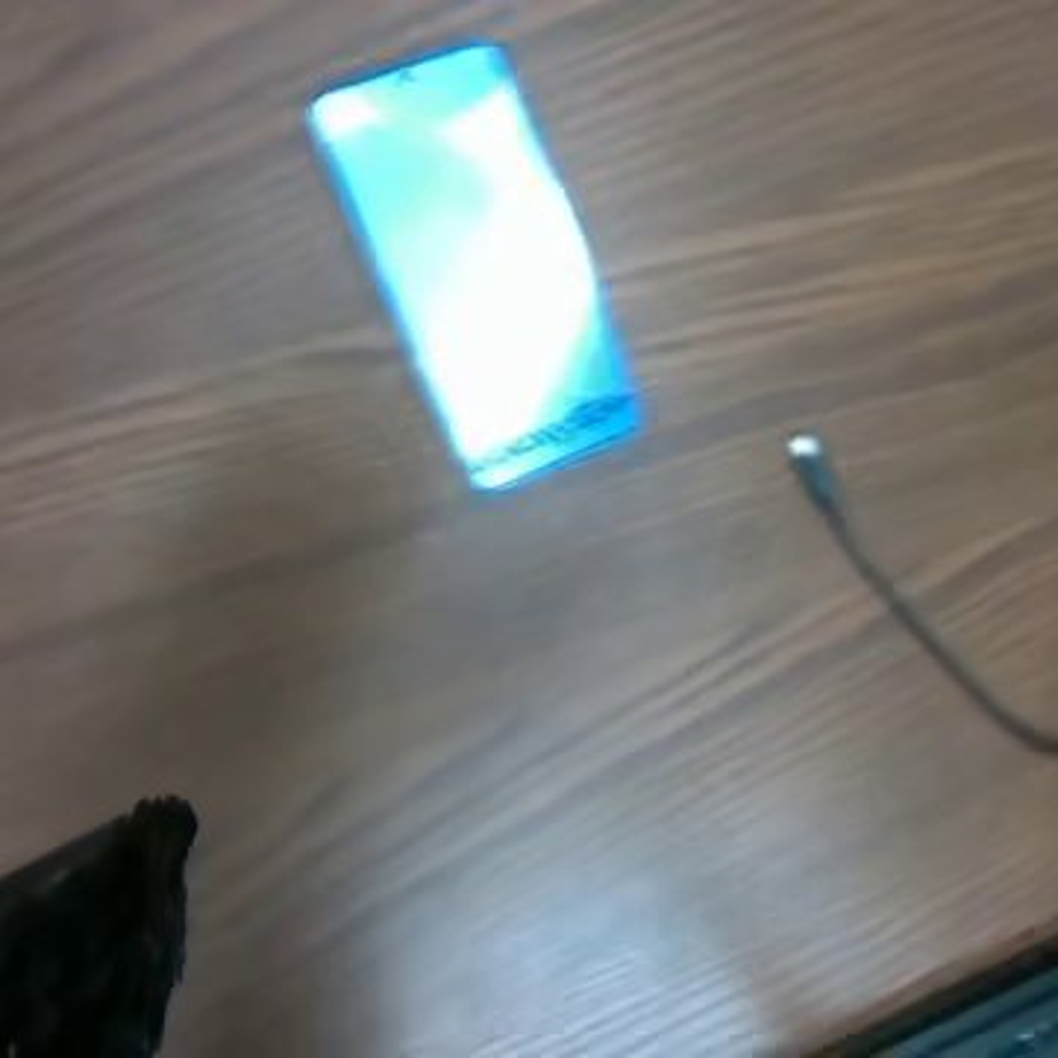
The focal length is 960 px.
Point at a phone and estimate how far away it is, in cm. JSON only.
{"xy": [433, 151], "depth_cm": 35.1}
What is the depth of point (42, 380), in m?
0.336
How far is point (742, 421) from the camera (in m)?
0.400
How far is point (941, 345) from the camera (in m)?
0.418
